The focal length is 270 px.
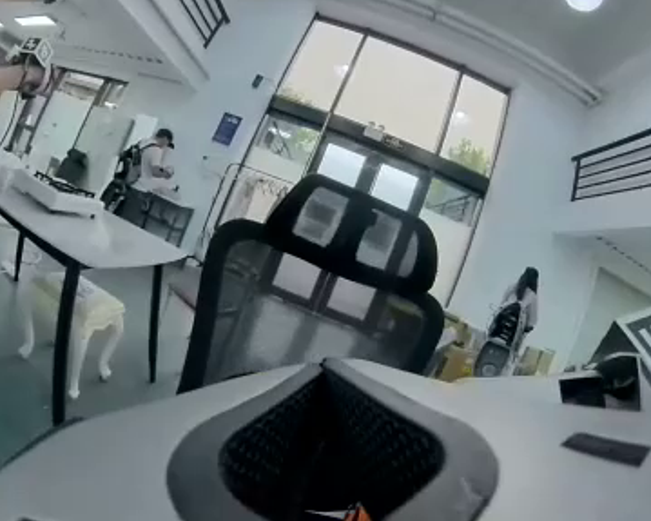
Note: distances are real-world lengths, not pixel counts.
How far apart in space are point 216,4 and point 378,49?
2669mm

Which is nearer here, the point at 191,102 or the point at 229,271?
the point at 229,271

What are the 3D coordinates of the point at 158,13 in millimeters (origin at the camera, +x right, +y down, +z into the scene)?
(-1883, -2672, 2034)

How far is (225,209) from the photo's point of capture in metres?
3.589

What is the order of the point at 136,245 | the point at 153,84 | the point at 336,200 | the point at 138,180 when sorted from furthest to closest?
1. the point at 153,84
2. the point at 138,180
3. the point at 136,245
4. the point at 336,200

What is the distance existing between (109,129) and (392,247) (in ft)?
14.556

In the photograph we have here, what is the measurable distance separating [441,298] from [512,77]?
381.5cm

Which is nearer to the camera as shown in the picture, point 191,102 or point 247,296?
point 247,296

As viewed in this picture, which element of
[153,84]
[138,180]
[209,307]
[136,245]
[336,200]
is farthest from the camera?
[153,84]

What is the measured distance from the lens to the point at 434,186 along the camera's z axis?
149.67 inches

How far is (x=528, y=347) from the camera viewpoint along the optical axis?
322.4 centimetres

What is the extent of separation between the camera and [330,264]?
569 mm

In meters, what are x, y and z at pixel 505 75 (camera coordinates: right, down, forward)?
(3.007, -2.974, 3.437)

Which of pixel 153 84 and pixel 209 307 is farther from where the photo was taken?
pixel 153 84

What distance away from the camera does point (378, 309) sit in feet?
1.941

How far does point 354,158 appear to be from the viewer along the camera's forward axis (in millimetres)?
3773

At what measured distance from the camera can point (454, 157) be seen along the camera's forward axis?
147.30 inches

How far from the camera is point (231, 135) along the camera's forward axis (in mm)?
3484

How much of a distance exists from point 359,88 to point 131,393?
441.3cm

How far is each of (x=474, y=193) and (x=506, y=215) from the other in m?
0.590

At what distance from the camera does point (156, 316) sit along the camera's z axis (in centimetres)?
120.8

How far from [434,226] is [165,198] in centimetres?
377.9

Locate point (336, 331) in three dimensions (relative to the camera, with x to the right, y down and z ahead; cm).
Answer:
(2.2, 14.6, 56.3)
